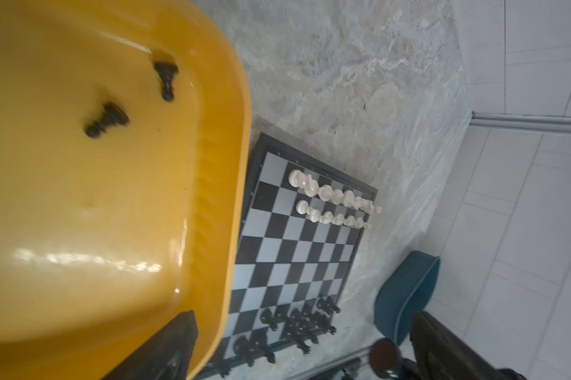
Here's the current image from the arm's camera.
Are the parallel jaws to the left of the toppled black pawn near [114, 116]? True or false?
false
Going by the photo, to move the toppled black pawn to where the black chessman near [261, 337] is, would you go right or left?
right
Do your fingertips sit right of the yellow tray near [112, 214]? True or false?
true
With respect to the black chessman, where is the toppled black pawn in depth from the camera: farther or closer?
closer
Okay, so there's the yellow tray near [112, 214]. Is the black chessman closer to the camera than that, or farther?
farther
